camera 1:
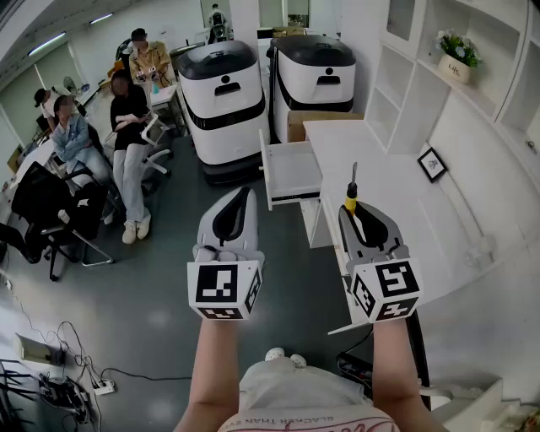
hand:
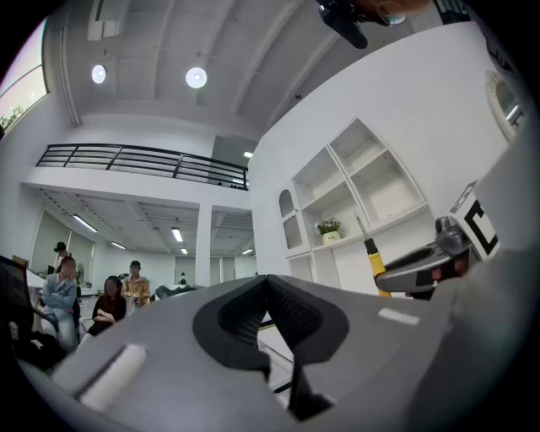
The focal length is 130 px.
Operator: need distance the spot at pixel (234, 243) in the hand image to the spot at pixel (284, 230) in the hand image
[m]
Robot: It's about 4.63 meters.
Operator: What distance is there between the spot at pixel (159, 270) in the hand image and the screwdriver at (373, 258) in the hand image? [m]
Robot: Roughly 7.12 meters.
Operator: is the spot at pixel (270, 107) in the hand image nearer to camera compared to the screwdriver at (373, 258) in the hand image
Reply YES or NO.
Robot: NO
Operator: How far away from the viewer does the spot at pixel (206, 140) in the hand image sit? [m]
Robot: Close to 3.15 meters.
